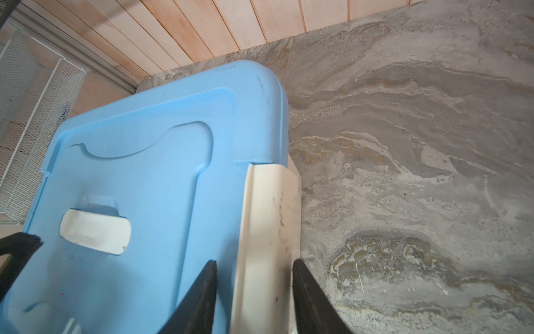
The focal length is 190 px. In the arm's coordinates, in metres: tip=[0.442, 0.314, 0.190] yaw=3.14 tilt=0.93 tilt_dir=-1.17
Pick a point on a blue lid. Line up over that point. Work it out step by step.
Blue lid: pixel (151, 159)
Where the gripper would land: (251, 270)
Error right in the image ≈ -0.085 m
Error up in the image ≈ 0.070 m
Image right, in the arm's axes = (cos(yaw), sin(yaw)) = (cos(3.14), sin(3.14)) = (-1.000, 0.002)
Image up, in the arm's axes = (-sin(yaw), cos(yaw)) = (-0.002, -1.000)
Move = error right · image right + error up · image up = -0.085 · (-1.000, 0.002) + 0.070 · (-0.002, -1.000) = (0.085, -0.070) m
Goal = tip + move = (0.442, 0.314) + (0.085, -0.070) = (0.527, 0.244) m
Length of the move = √(0.085² + (-0.070)²) = 0.110 m
Lined up already (within 0.02 m)? 0.110 ≥ 0.02, so no
